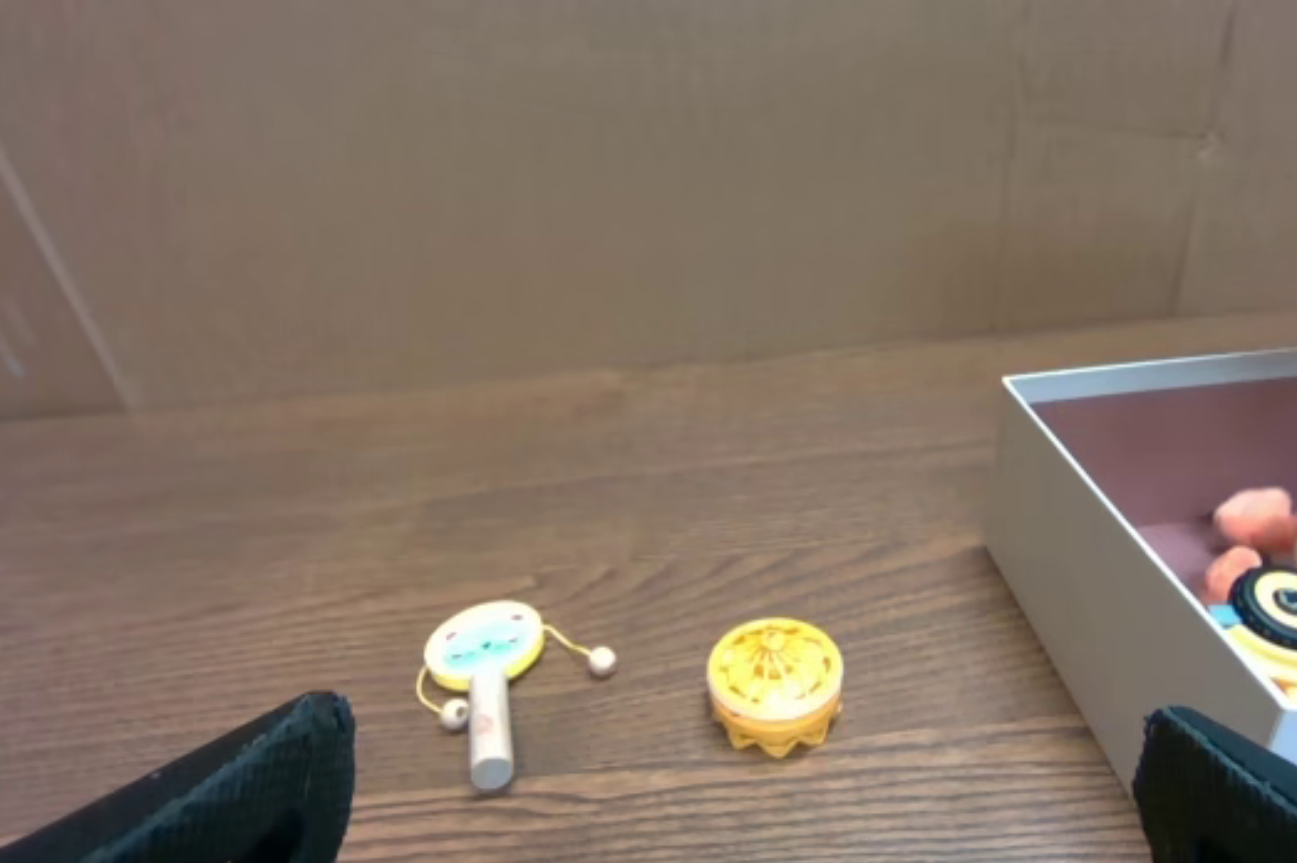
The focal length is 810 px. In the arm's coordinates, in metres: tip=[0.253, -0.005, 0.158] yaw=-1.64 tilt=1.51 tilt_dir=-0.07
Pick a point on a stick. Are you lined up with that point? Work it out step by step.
Stick: at (489, 678)
Going straight down, the gripper lands: below the picture
Error right in the picture ≈ -0.111 m
Error up in the picture ≈ 0.168 m
Picture right, in the arm's axes = (cos(yaw), sin(yaw)) = (cos(-1.64), sin(-1.64)) = (-0.069, -0.998)
Picture up, in the arm's axes = (-sin(yaw), cos(yaw)) = (0.998, -0.069)
Move = error right × picture right + error up × picture up = -0.111 × (-0.069, -0.998) + 0.168 × (0.998, -0.069) = (0.175, 0.099) m
Goal = tip + move = (0.253, -0.005) + (0.175, 0.099) = (0.428, 0.094) m
Distance to move = √(0.175² + 0.099²) = 0.201 m
Lined up (within 0.02 m)? 0.201 ≥ 0.02, so no
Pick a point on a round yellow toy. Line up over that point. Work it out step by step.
Round yellow toy: at (774, 683)
Going straight down, the gripper lands: below the picture
Error right in the picture ≈ 0.003 m
Error up in the picture ≈ 0.152 m
Picture right, in the arm's axes = (cos(yaw), sin(yaw)) = (cos(-1.64), sin(-1.64)) = (-0.069, -0.998)
Picture up, in the arm's axes = (-sin(yaw), cos(yaw)) = (0.998, -0.069)
Move = error right × picture right + error up × picture up = 0.003 × (-0.069, -0.998) + 0.152 × (0.998, -0.069) = (0.151, -0.013) m
Goal = tip + move = (0.253, -0.005) + (0.151, -0.013) = (0.404, -0.018) m
Distance to move = √(0.151² + (-0.013)²) = 0.152 m
Lined up to begin with (within 0.02 m)? 0.152 ≥ 0.02, so no
